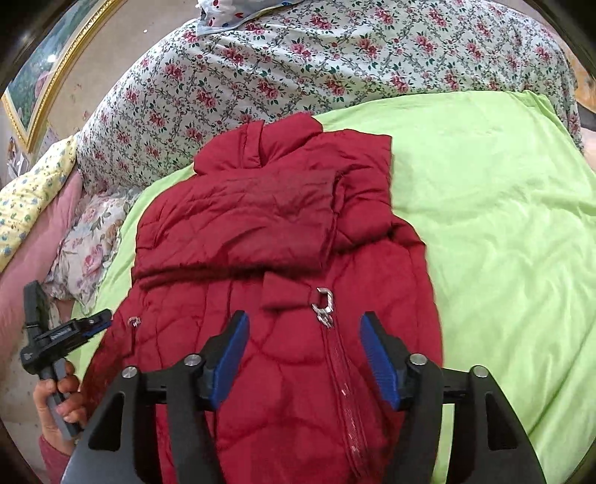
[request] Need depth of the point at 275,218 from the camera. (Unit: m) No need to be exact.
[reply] 0.24 m
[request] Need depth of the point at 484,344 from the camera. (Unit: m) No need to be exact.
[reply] 0.13 m
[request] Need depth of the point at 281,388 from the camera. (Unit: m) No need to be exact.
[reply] 0.17 m
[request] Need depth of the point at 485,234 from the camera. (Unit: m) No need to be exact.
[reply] 0.18 m
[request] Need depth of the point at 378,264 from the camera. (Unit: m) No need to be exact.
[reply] 0.19 m
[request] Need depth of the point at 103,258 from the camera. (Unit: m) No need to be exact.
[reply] 0.49 m
